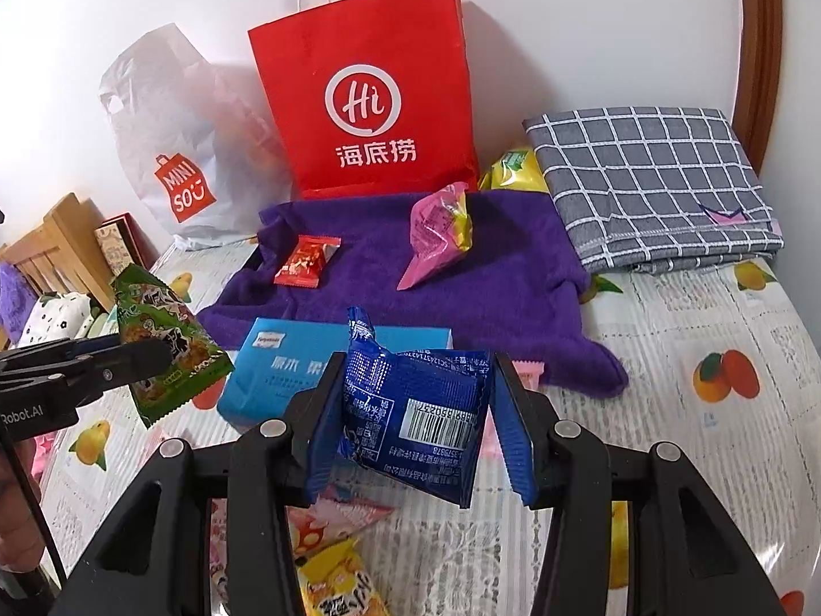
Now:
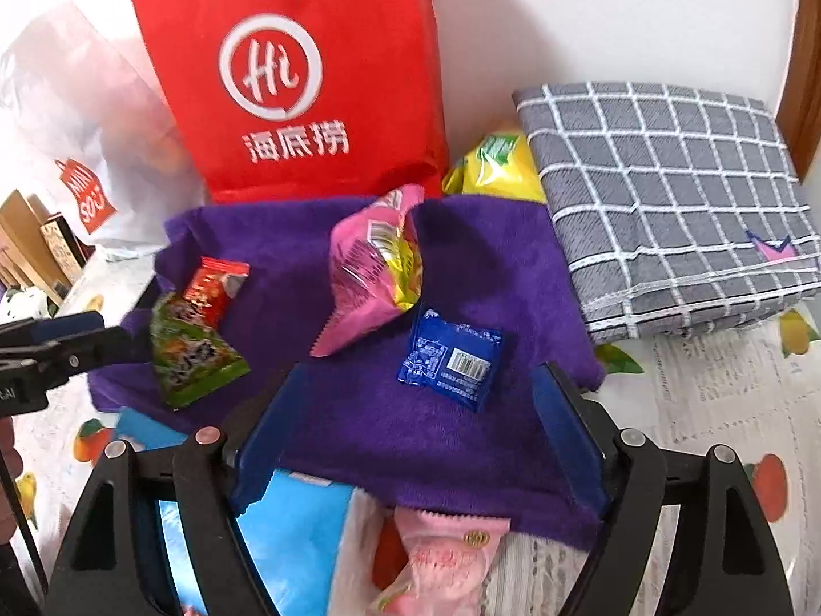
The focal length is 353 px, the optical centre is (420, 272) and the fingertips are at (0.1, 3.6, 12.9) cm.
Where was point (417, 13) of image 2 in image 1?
[463, 68]
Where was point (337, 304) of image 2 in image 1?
[417, 252]
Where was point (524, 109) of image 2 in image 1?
[531, 131]
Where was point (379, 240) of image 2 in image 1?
[449, 206]
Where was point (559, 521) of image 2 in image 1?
[581, 364]
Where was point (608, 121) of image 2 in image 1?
[590, 137]
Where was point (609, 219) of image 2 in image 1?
[590, 198]
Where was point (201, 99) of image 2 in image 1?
[304, 118]
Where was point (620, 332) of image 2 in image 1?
[601, 263]
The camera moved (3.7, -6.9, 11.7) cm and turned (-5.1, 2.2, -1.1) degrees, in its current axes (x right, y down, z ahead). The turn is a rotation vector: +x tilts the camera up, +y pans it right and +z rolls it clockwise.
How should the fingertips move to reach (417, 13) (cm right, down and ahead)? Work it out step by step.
Match in image 1: (463, 68)
Lens distortion: too large to triangulate
Depth by eye ~ 17.7 cm
Right of the camera ~ -0.2 cm
Down from the camera ~ -16.2 cm
Offset = (right, down, depth) - fingertips = (-0.2, -16.2, 17.7) - (0.1, 3.6, 12.9) = (-0.3, -19.8, 4.8) cm
Between the fingers? no
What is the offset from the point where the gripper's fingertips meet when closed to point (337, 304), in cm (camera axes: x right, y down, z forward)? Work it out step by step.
Match in image 1: (417, 252)
Lens distortion: small
Without the rotation = (417, 252) rotated by (5.1, -2.2, 1.1) degrees = (404, 220)
Disparity in y = 220 - 304 = -84 px
Pixels from centre = 220 - 272 = -52 px
Depth = (focal length * move down - pixels from centre * move ahead) / disparity = (353 * (-6.9) - (-52) * 11.7) / (-84) = (-2435.7 - (-608.4)) / (-84) = -1827.3 / (-84) = 21.8 cm
Right of the camera = (x - centre x) * depth / focal length = (337 - 420) * 21.8 / 353 = -5.1 cm
Down from the camera = (y - centre y) * depth / focal length = (304 - 272) * 21.8 / 353 = 2.0 cm
Offset = (right, down, depth) - fingertips = (-5.1, 2.0, 21.8) - (0.1, 3.6, 12.9) = (-5.2, -1.6, 8.9) cm
Between the fingers? no
